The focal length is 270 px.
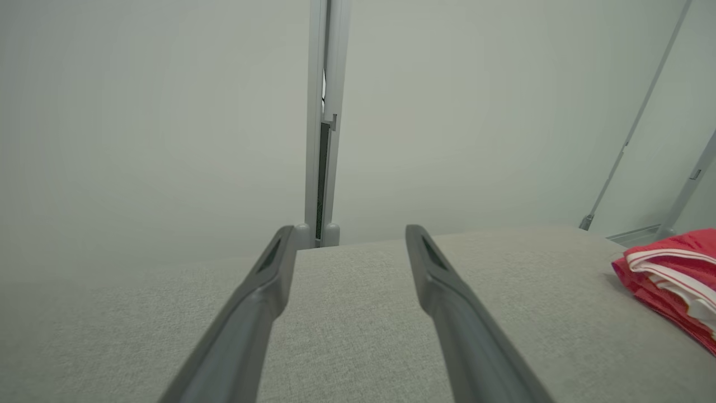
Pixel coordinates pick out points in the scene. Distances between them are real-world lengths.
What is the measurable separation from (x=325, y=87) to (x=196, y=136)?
274mm

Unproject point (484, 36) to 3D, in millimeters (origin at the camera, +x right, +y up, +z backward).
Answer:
(285, 408, -614)

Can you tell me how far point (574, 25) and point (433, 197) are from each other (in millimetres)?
563

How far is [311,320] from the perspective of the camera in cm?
24.4

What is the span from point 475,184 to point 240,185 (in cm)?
63.1

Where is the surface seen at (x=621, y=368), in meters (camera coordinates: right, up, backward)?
(0.232, -0.137, -0.230)

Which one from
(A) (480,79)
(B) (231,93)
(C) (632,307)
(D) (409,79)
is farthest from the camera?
(A) (480,79)

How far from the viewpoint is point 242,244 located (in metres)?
0.646

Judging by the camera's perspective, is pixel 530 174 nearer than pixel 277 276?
No

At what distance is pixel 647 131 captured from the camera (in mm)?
898

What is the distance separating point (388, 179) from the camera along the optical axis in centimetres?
69.6

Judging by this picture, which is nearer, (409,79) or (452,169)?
(409,79)

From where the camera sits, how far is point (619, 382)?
216mm

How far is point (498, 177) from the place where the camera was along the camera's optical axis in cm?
81.1

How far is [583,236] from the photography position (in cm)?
51.6

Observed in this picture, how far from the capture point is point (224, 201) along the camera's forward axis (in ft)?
1.927

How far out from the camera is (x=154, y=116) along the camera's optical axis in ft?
1.571

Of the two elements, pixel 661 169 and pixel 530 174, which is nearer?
pixel 530 174

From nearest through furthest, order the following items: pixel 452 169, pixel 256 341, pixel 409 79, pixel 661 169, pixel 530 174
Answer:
1. pixel 256 341
2. pixel 409 79
3. pixel 452 169
4. pixel 530 174
5. pixel 661 169

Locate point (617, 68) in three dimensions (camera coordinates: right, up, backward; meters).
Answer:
(0.753, 0.428, -0.762)

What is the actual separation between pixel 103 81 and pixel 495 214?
1.001 m

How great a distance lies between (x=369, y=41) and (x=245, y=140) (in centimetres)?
32.0

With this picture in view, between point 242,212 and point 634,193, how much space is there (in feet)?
4.635
